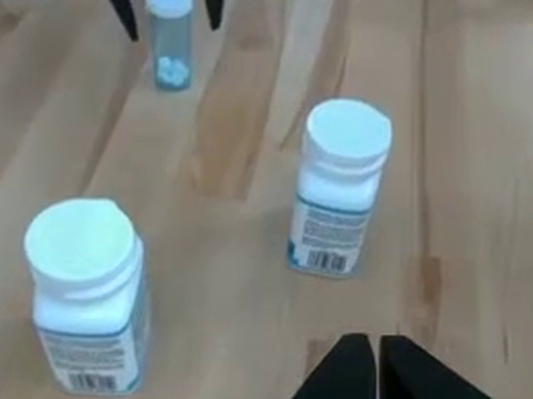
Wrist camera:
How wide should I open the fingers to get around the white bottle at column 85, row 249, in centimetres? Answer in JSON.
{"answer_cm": 4.1}
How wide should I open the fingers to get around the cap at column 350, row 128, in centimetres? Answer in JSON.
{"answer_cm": 3.8}
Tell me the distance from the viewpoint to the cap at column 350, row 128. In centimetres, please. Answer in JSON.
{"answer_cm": 30.4}
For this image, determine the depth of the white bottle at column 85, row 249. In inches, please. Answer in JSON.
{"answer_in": 9.6}
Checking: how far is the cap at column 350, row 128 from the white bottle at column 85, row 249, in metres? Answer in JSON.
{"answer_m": 0.128}
